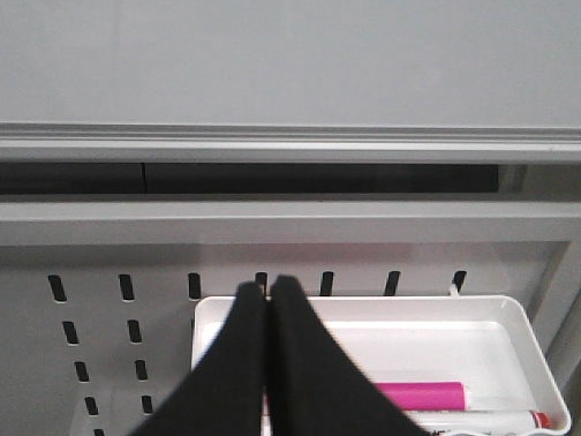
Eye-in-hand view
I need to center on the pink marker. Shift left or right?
right
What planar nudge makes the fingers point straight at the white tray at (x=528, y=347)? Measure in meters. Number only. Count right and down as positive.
0.153, 0.146
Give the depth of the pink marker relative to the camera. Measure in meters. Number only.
0.311
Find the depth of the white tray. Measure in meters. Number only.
0.335
